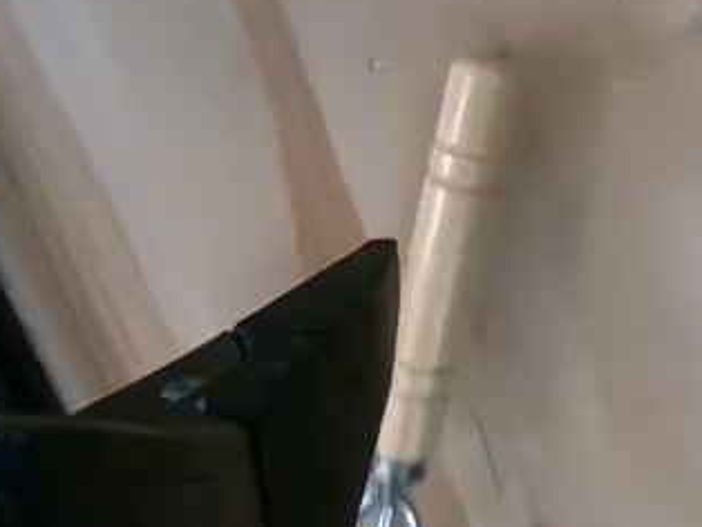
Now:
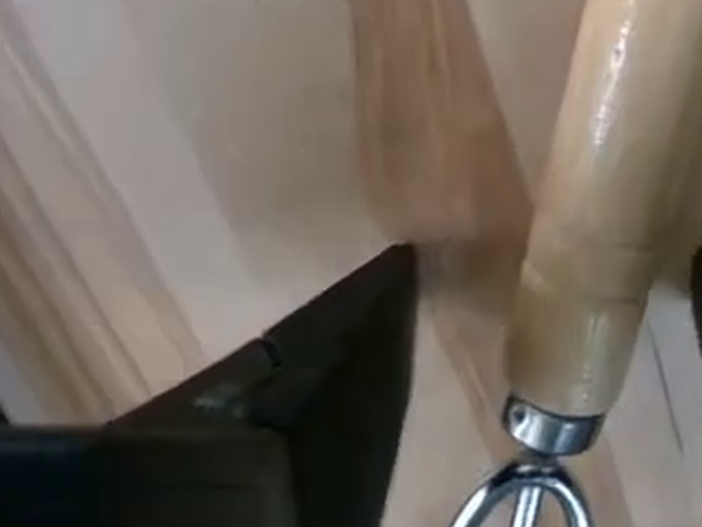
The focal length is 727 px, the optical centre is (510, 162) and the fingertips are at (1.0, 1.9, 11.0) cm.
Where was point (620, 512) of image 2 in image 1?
out of view
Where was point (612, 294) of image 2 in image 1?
[424, 389]
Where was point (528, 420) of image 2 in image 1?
[382, 464]
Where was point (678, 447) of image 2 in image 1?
[498, 490]
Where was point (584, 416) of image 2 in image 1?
[413, 463]
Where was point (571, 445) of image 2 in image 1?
[408, 481]
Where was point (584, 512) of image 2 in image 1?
out of view
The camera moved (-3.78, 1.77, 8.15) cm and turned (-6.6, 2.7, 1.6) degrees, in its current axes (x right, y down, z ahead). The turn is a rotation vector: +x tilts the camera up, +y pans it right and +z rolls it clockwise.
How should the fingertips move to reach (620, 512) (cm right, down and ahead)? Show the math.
In image 1: out of view, so can't triangulate
Estimated depth ≈ 12.2 cm
Right of the camera = (x - centre x) * depth / focal length = (620 - 510) * 12.2 / 727 = 1.8 cm
Down from the camera = (y - centre y) * depth / focal length = (512 - 162) * 12.2 / 727 = 5.9 cm
From the fingertips = (right, down, depth) - fingertips = (1.8, 5.9, 12.2) - (1.0, 1.9, 11.0) = (0.8, 4.0, 1.2) cm
Would the fingertips close on that exact spot? no
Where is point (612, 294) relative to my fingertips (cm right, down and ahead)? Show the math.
In image 1: (424, 389)
Lens distortion: small
With the camera's turn undone = (424, 389) rotated by (6.6, -2.7, -1.6) degrees = (397, 304)
Disparity in x = 397 - 612 = -215 px
Pixels from centre = 397 - 510 = -113 px
Depth = (focal length * move right - pixels from centre * move ahead) / disparity = (727 * (-3.78) - (-113) * 8.15) / (-215) = (-2748.06 - (-920.95)) / (-215) = -1827.11 / (-215) = 8.5 cm
Right of the camera = (x - centre x) * depth / focal length = (612 - 510) * 8.5 / 727 = 1.2 cm
Down from the camera = (y - centre y) * depth / focal length = (294 - 162) * 8.5 / 727 = 1.5 cm
From the fingertips = (right, down, depth) - fingertips = (1.2, 1.5, 8.5) - (1.0, 1.9, 11.0) = (0.2, -0.4, -2.5) cm
Would the fingertips close on that exact spot? maybe
